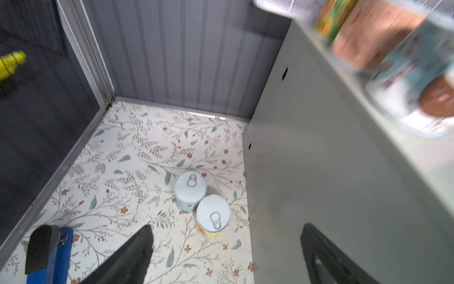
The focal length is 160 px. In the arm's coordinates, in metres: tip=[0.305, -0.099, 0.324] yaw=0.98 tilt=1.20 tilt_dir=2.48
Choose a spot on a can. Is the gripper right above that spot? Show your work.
Can: pixel (213, 215)
Going straight down, the gripper lands at: (195, 276)
Gap right in the picture ~ 0.023 m
Gap up in the picture ~ 0.093 m
Picture right, in the arm's axes = (cos(yaw), sin(yaw)) = (cos(0.98), sin(0.98)) = (0.557, 0.830)
Picture up, in the arm's axes = (-sin(yaw), cos(yaw)) = (-0.830, 0.557)
Move = gap right * picture right + gap up * picture up = 0.023 * (0.557, 0.830) + 0.093 * (-0.830, 0.557) = (-0.064, 0.071) m
Goal = tip + move = (0.305, -0.099) + (-0.064, 0.071) = (0.241, -0.028) m
Distance to move = sqrt((-0.064)**2 + 0.071**2) = 0.096 m
Lined up (within 0.02 m)? 0.096 >= 0.02, so no
